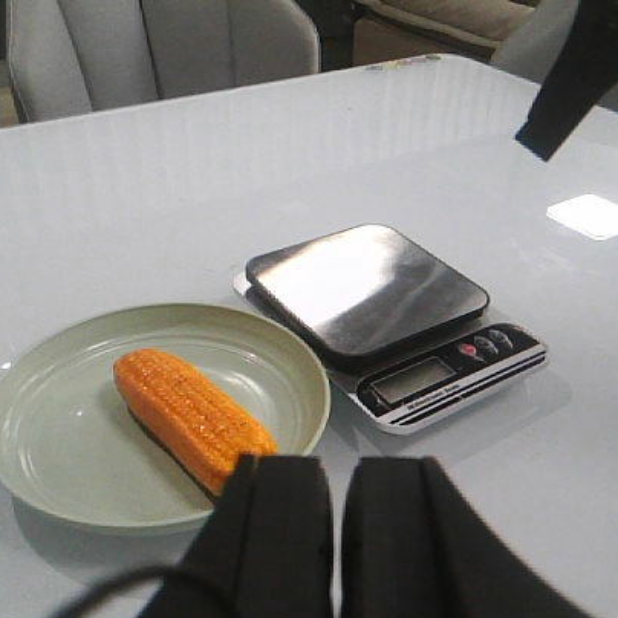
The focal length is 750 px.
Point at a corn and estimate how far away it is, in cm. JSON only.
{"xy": [187, 413], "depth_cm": 41.0}
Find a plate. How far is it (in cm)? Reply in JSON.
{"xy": [65, 444], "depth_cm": 43.4}
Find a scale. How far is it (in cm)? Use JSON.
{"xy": [404, 337], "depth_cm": 48.7}
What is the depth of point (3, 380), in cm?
44.6
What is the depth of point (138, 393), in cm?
42.9
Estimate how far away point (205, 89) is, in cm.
123.4
